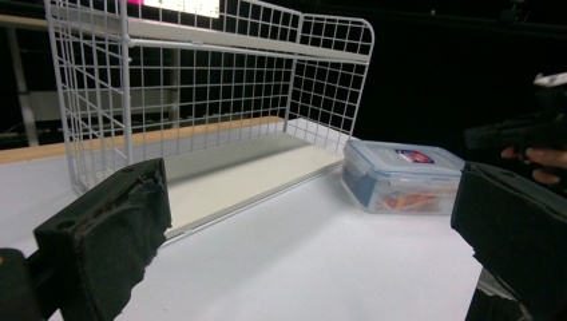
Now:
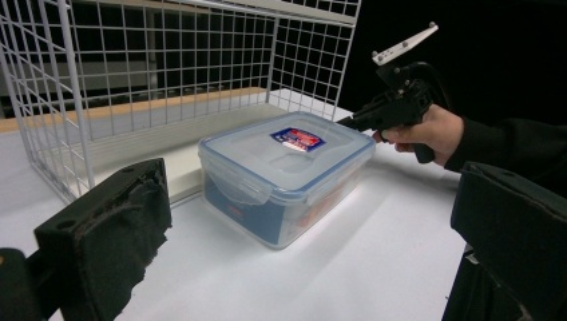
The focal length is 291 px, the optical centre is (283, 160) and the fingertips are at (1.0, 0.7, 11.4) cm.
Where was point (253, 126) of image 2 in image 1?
[269, 155]
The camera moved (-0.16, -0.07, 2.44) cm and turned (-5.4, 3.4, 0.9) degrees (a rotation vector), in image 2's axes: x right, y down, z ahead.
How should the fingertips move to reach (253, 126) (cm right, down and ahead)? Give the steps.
In image 1: (269, 155)
Lens distortion: small
Corrected for the turn = (269, 155) rotated by (5.4, -3.4, -0.9) degrees = (251, 128)
Shift in x = 251 - 253 = -2 px, too small to triangulate
Depth by eye ~ 32.8 cm
Right of the camera = (x - centre x) * depth / focal length = (253 - 283) * 32.8 / 291 = -3.4 cm
Down from the camera = (y - centre y) * depth / focal length = (126 - 160) * 32.8 / 291 = -3.8 cm
Offset = (right, down, depth) - fingertips = (-3.4, -3.8, 32.8) - (1.0, 0.7, 11.4) = (-4.4, -4.5, 21.4) cm
Would closing now pinch that exact spot? no
